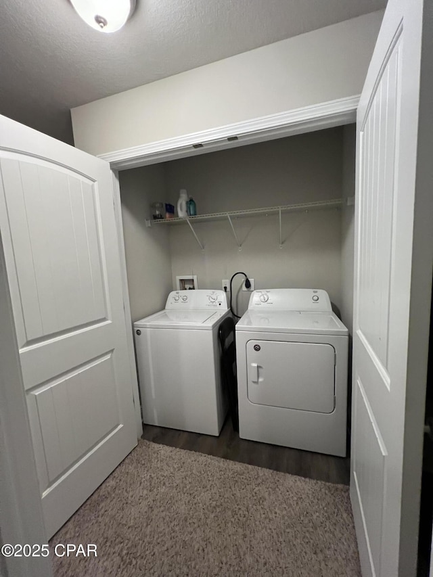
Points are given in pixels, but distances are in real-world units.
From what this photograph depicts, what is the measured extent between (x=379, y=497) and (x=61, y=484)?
144cm

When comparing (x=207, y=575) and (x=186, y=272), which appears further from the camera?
(x=186, y=272)

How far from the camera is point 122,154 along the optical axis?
1.51 m

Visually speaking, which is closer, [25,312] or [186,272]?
[25,312]

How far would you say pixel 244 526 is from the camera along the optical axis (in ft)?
3.90

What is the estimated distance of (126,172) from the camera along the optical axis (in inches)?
76.7

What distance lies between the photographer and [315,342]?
1501mm

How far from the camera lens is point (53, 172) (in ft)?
3.97

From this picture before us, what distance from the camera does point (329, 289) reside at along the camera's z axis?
2100 millimetres

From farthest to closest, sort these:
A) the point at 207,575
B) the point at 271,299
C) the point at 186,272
the point at 186,272, the point at 271,299, the point at 207,575

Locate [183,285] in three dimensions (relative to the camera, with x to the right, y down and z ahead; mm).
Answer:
(-362, -37, 2553)

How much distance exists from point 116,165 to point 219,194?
1034mm

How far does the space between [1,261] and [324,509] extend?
5.78 ft

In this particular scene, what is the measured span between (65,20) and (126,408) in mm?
2095

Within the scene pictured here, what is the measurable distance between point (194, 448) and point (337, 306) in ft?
5.34

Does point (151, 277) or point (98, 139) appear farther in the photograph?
point (151, 277)

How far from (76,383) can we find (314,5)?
83.9 inches

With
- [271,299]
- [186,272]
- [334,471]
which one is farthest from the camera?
[186,272]

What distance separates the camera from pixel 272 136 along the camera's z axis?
1333mm

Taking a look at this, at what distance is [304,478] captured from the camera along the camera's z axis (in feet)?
4.70

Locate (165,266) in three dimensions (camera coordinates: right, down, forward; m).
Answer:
(-0.53, -0.22, 2.44)

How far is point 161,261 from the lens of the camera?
2.37m

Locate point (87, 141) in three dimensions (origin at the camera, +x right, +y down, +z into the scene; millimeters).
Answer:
(-866, -987, 1589)
